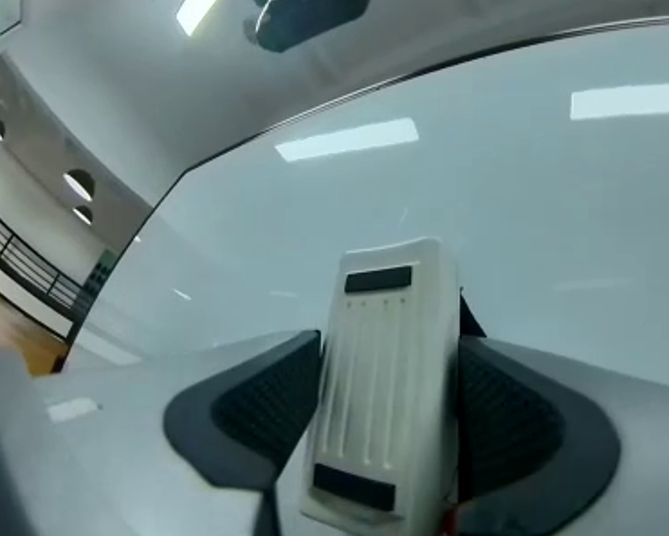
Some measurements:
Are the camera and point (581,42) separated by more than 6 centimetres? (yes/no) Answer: Yes
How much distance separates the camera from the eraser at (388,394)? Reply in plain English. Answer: Looking through the camera, the eraser at (388,394) is about 8.9 centimetres away.
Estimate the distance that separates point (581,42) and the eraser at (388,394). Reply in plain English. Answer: As the crow flies, point (581,42) to the eraser at (388,394) is 37.3 centimetres.
